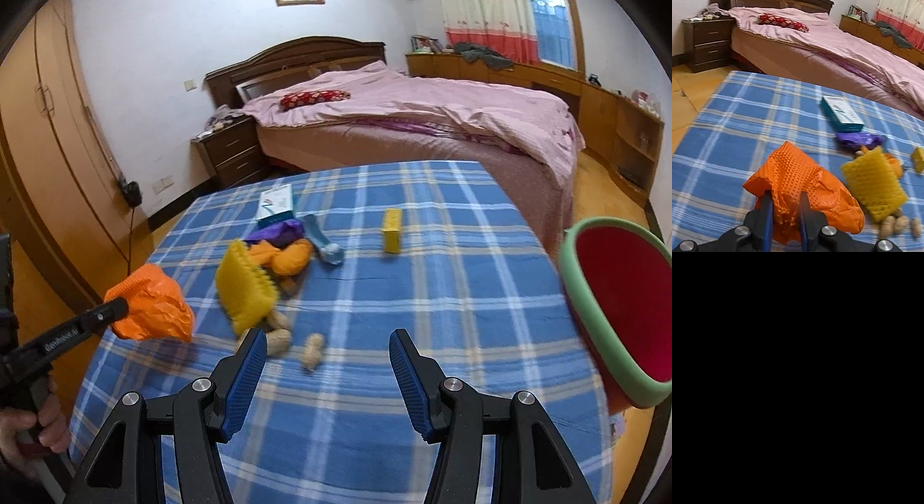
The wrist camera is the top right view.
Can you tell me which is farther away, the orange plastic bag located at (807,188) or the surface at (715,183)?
surface at (715,183)
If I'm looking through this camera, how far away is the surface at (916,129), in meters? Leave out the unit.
0.412
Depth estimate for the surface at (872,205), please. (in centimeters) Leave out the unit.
18.6
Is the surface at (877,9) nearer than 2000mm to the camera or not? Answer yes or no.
No.
